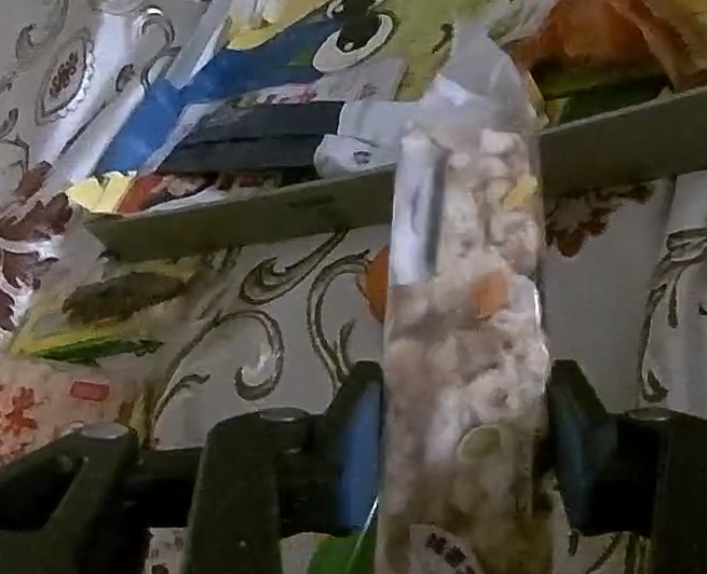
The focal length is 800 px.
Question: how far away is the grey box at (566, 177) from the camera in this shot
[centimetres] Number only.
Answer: 26.1

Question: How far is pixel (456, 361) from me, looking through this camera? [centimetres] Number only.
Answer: 13.0

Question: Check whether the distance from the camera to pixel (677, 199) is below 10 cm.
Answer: No.

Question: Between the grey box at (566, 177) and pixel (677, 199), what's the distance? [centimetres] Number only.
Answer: 4.0

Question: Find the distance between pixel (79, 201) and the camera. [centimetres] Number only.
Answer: 42.5

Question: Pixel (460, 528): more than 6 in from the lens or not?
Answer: No.

